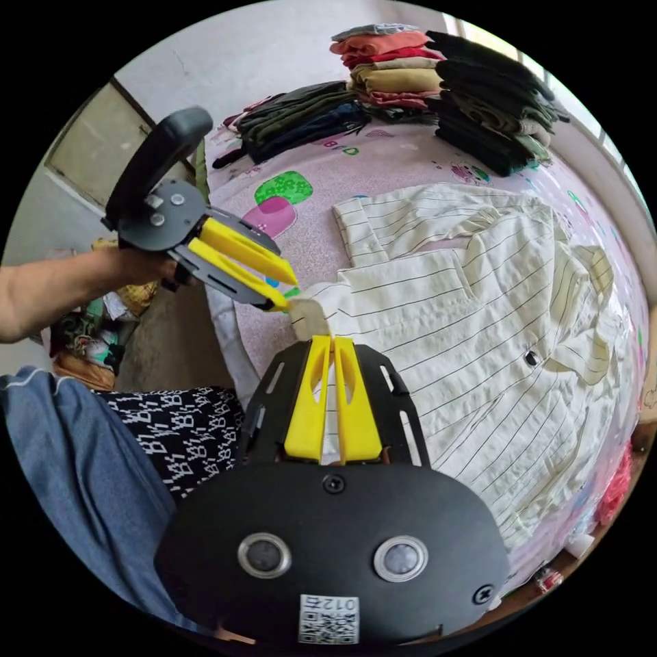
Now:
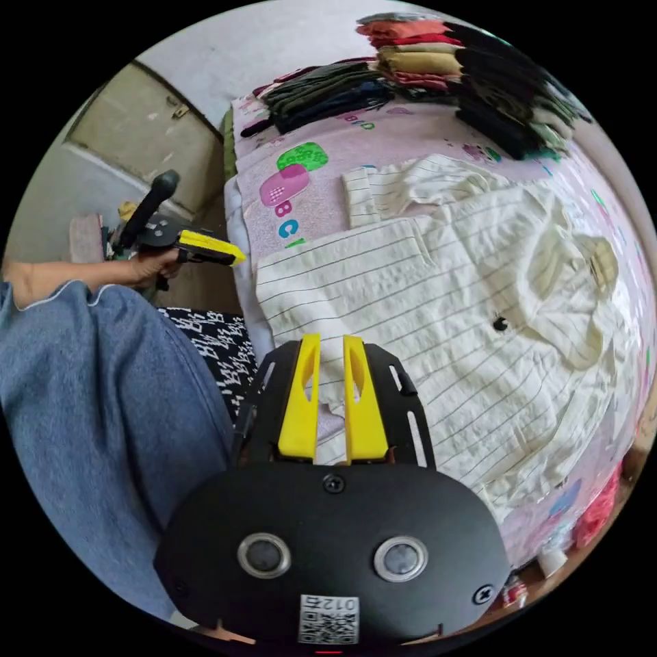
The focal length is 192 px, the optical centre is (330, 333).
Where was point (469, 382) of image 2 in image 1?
[506, 427]
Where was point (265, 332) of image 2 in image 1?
hidden
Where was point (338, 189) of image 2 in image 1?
[331, 224]
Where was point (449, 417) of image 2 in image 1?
[491, 466]
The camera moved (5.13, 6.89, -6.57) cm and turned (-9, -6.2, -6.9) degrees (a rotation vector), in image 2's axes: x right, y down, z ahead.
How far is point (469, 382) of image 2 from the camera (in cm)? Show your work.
Same point in image 1: (506, 427)
Lens distortion: too large to triangulate
Depth ≈ 26.1 cm
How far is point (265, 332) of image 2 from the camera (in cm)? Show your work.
Same point in image 1: hidden, so can't triangulate
Depth ≈ 38.1 cm
